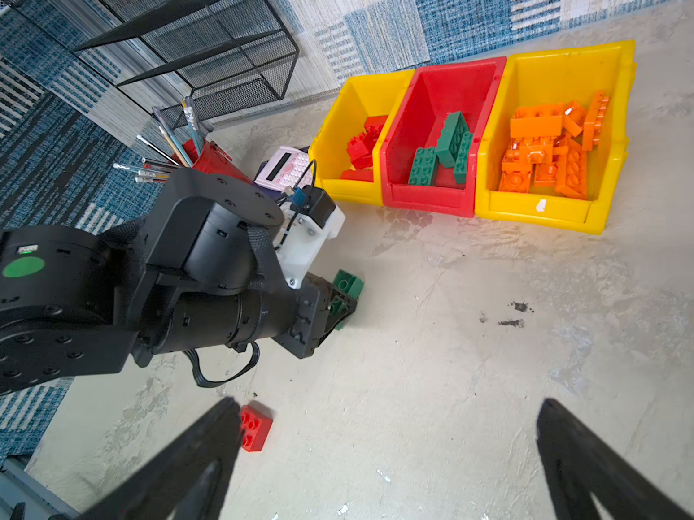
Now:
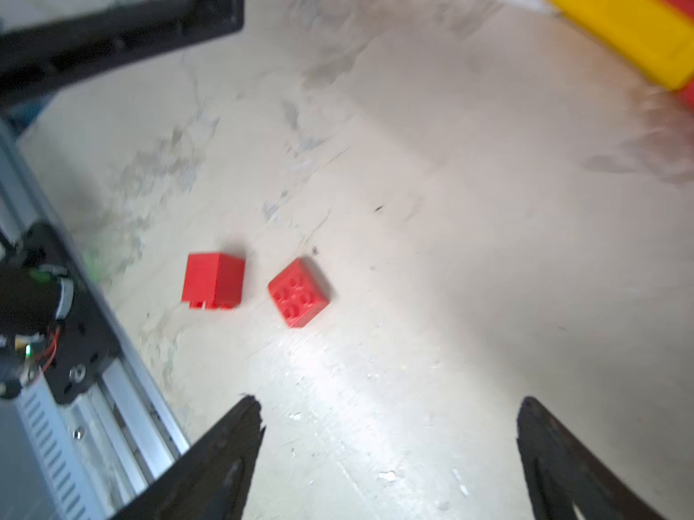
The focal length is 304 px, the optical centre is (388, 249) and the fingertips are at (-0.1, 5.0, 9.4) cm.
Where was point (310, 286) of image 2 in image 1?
[254, 416]
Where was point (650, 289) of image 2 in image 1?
[425, 292]
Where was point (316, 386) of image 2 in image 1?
[282, 481]
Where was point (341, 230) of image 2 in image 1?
[268, 377]
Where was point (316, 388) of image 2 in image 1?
[282, 483]
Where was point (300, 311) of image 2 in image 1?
[252, 436]
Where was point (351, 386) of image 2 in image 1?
[302, 464]
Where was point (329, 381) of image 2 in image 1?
[289, 471]
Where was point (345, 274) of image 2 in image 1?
[276, 396]
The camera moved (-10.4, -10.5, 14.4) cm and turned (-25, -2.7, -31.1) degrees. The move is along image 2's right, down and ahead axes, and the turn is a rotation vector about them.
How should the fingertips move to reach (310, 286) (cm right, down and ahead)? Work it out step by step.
In image 1: (254, 416)
Lens distortion: small, but non-square pixels can throw off triangulation
Estimated depth ≈ 23.8 cm
Right of the camera ≈ -6.1 cm
Down from the camera ≈ 2.7 cm
From the fingertips = (right, down, depth) - fingertips = (-6.1, 2.7, 23.8) - (-0.1, 5.0, 9.4) = (-6.0, -2.3, 14.4) cm
Between the fingers? no
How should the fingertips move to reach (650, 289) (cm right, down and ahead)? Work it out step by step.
In image 1: (425, 292)
Lens distortion: small
Corrected for the turn = (425, 292) rotated by (25, 2.7, 31.1) degrees = (448, 181)
Disparity in x = 448 - 650 = -202 px
Pixels from centre = 448 - 388 = 60 px
Depth = (focal length · move right - pixels from centre · move ahead) / disparity = (304 · (-10.4) - 60 · 14.4) / (-202) = (-3161.6 - 864) / (-202) = -4025.6 / (-202) = 19.9 cm
Right of the camera ≈ 17.3 cm
Down from the camera ≈ 2.5 cm
From the fingertips = (right, down, depth) - fingertips = (17.3, 2.5, 19.9) - (-0.1, 5.0, 9.4) = (17.4, -2.5, 10.5) cm
Between the fingers? no
